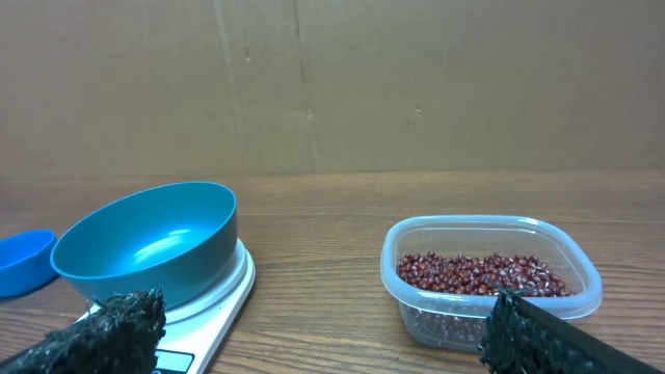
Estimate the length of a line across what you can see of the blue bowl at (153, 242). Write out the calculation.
Actual size ≈ 16.0 cm
Opposite edges: (56, 245), (234, 245)
Size in the image = 234 − 56 = 178 px
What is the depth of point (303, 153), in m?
0.650
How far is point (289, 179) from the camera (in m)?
0.649
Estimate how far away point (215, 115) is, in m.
0.653
